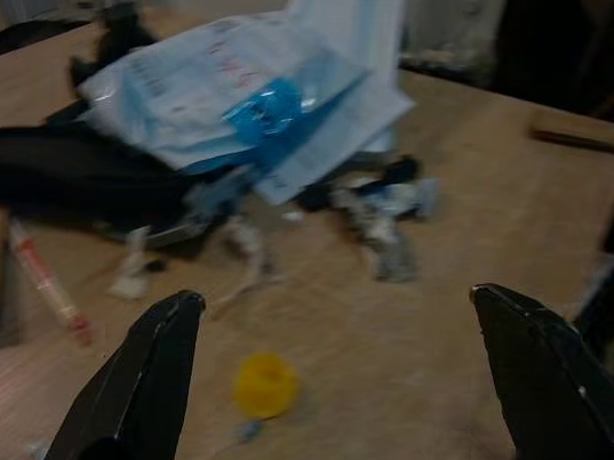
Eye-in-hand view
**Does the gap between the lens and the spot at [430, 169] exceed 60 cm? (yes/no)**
No

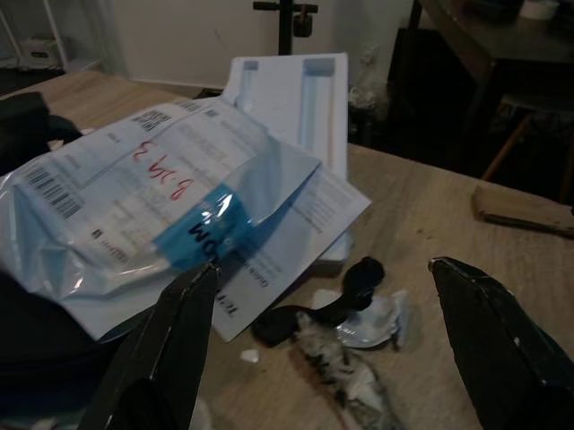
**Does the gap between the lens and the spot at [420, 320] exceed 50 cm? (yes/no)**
No

